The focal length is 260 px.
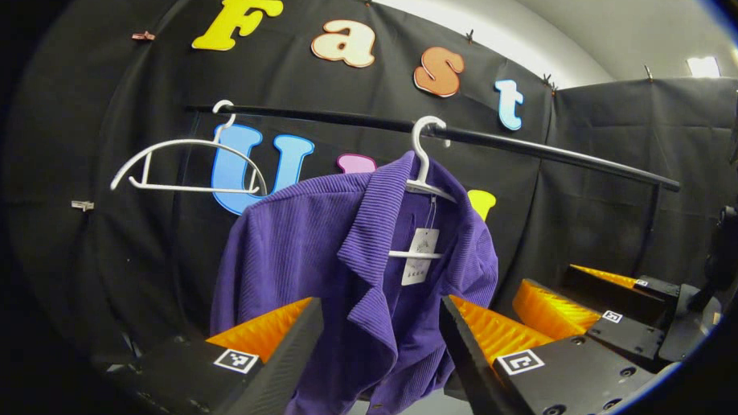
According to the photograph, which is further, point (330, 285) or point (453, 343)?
point (330, 285)

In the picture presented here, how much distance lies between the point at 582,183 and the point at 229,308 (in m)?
1.229

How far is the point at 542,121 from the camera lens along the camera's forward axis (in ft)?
3.093

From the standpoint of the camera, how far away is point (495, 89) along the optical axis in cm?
87.2

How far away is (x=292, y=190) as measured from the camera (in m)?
0.243

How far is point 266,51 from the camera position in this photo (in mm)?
678

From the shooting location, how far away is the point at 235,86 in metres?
0.677

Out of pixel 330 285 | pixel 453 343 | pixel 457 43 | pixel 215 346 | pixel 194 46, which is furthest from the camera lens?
pixel 457 43

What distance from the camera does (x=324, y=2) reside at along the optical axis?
2.278 ft

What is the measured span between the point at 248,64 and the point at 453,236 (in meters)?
0.855

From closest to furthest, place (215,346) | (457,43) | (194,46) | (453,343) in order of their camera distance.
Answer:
(215,346), (453,343), (194,46), (457,43)

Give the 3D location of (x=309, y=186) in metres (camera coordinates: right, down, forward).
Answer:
(-0.059, -0.023, 0.250)

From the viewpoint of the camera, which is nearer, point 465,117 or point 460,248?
point 460,248

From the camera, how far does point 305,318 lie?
0.407 ft

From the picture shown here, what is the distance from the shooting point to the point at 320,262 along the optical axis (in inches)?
10.17

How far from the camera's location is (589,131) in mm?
772

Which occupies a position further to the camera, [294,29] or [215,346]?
[294,29]

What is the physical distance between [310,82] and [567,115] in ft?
3.815

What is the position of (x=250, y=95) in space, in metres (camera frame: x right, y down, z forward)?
(-0.393, -0.400, 0.697)

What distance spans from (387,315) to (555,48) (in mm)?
2142

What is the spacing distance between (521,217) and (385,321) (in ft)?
3.259

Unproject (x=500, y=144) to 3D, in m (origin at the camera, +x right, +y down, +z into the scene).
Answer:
(0.157, -0.083, 0.270)

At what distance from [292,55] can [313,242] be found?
79.8 centimetres
